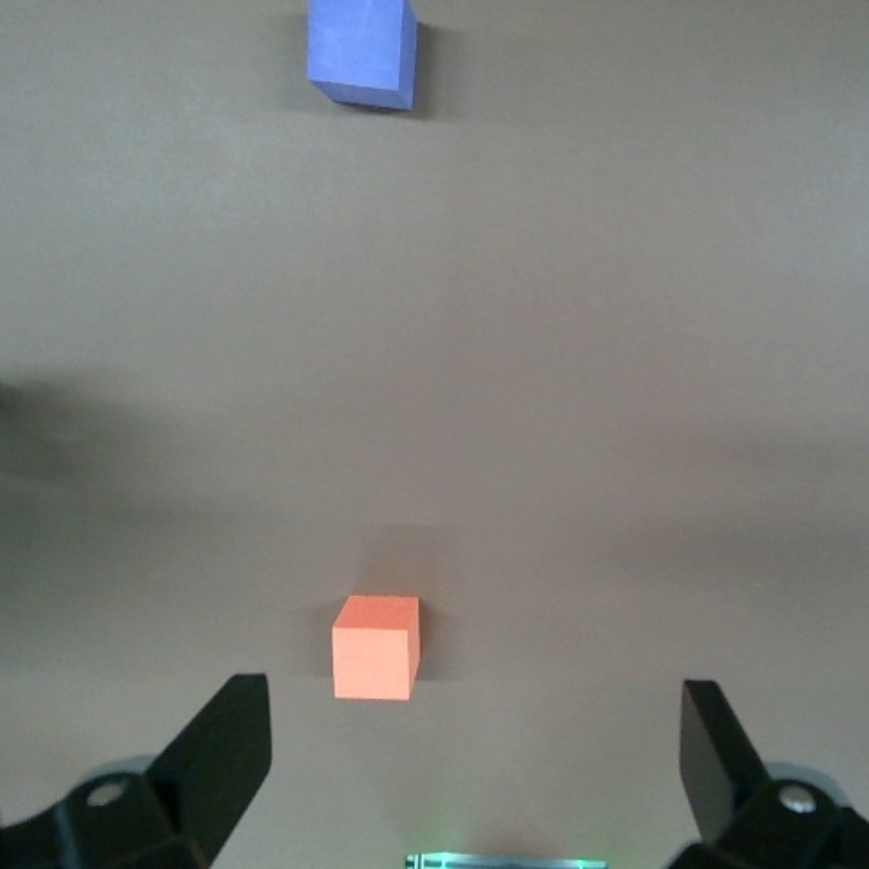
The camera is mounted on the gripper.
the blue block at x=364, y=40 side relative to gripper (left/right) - left
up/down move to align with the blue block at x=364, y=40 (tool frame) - up by 11 inches
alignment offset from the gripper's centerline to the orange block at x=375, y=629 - left by 4 inches; down by 5 inches
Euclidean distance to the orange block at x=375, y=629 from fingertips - 17 inches
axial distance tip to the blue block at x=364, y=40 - 13 inches
